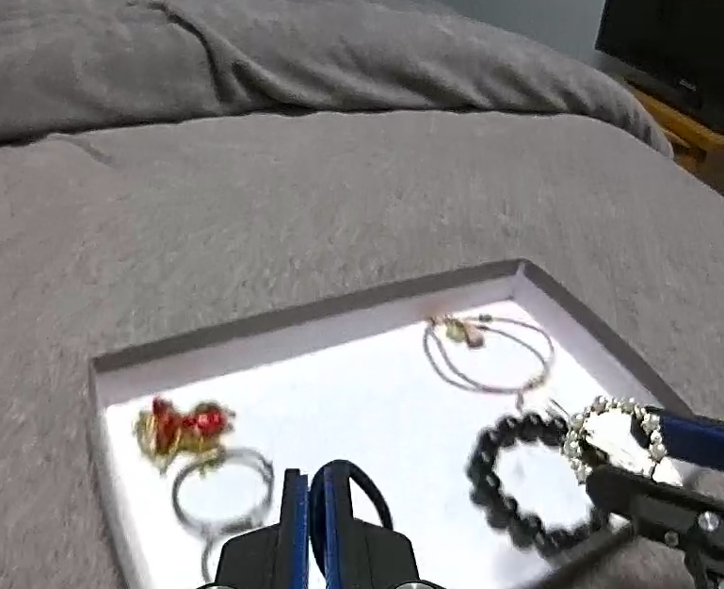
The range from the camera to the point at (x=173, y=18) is 64.7 cm.
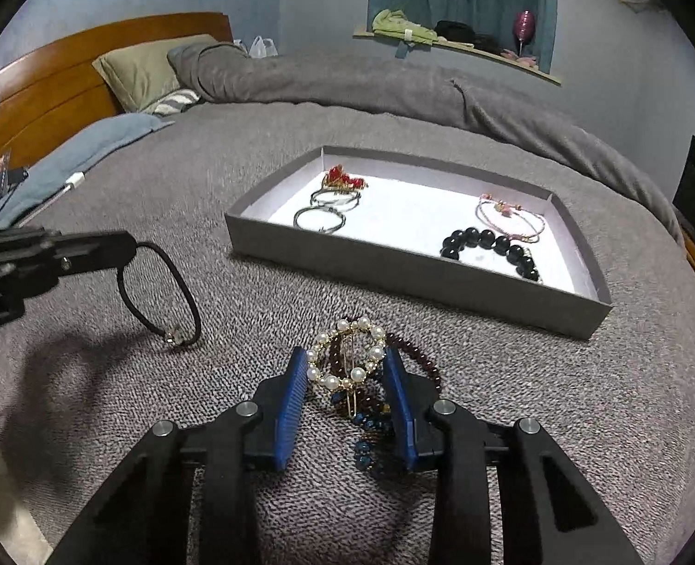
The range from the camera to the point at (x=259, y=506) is 8.6 cm.
